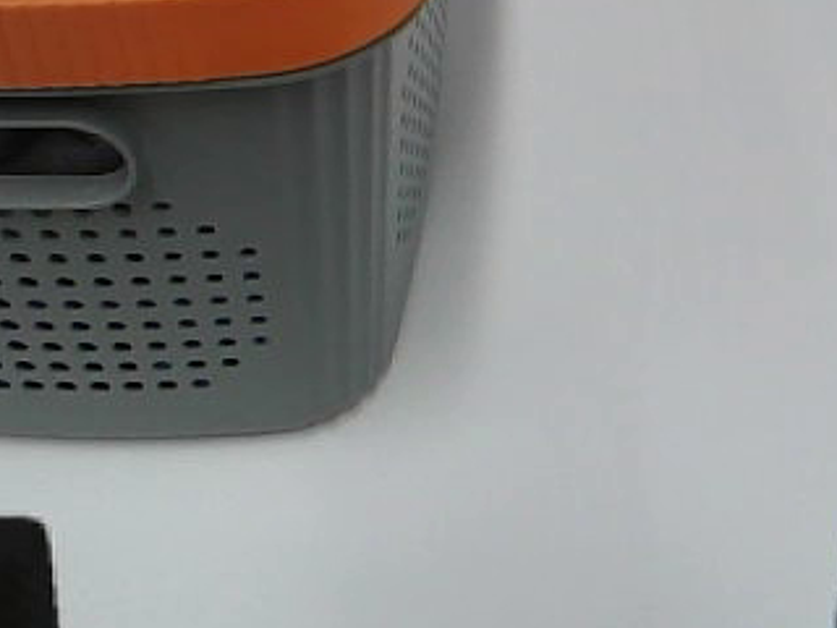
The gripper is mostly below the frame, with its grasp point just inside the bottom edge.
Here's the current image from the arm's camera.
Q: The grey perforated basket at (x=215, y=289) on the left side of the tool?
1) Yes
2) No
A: 1)
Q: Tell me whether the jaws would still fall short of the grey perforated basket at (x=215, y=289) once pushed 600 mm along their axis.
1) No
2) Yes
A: 1)
